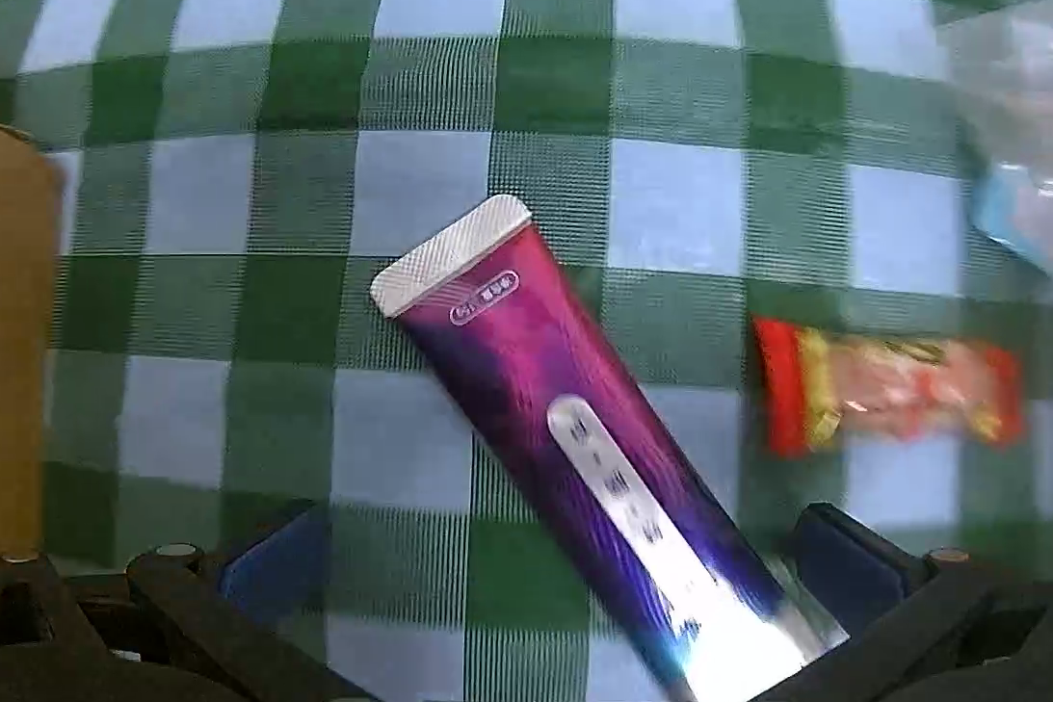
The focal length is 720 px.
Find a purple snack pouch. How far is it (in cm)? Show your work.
Position in the image: (481, 297)
Edge pixels: (534, 510), (660, 421)
Size in the image = √((660 - 534)² + (510 - 421)²) = 154 px
True size ≈ 3.4 cm
Distance from the camera = focal length × true size / size in the image = 720 × 3.4 / 154 = 15.9 cm
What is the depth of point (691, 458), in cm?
16.2
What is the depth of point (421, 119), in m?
0.173
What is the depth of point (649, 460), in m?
0.156
